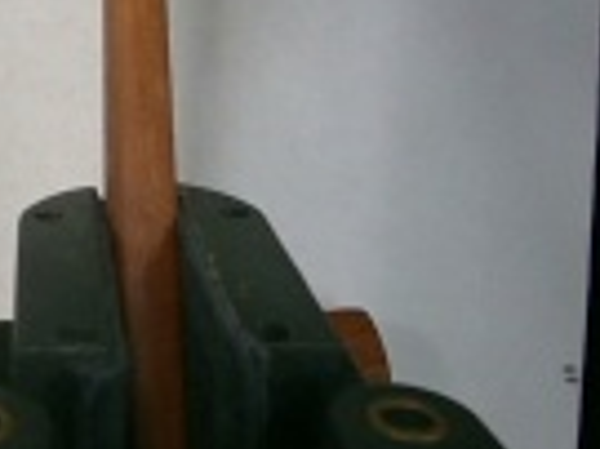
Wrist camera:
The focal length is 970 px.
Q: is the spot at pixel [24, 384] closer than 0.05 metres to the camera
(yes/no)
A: No
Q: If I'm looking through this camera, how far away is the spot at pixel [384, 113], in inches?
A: The spot at pixel [384, 113] sits about 6.9 inches away.
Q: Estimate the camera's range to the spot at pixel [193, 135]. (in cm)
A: It's about 16.3 centimetres away.
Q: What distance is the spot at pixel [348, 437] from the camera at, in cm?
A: The depth is 7.0 centimetres.
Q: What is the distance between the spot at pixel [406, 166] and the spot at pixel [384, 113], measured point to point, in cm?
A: The distance is about 1.0 centimetres.
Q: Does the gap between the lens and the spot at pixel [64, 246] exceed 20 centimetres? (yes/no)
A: No
